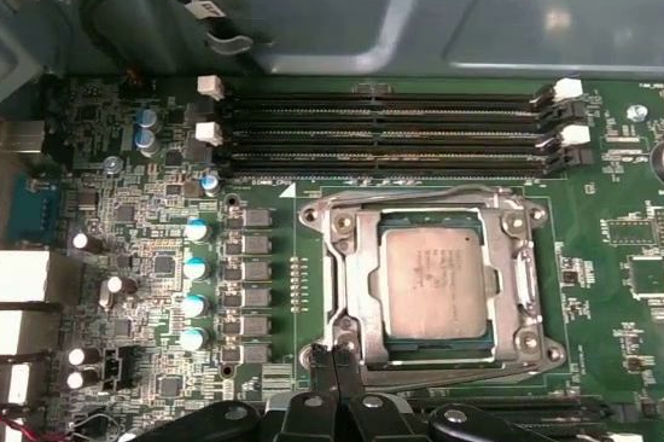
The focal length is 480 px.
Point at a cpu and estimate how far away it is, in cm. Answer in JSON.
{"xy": [434, 285], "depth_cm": 18.5}
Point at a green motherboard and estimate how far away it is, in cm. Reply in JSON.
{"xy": [636, 213], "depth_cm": 20.3}
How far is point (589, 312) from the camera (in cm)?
19.2
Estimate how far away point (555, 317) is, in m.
0.19
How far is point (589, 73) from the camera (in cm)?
21.2
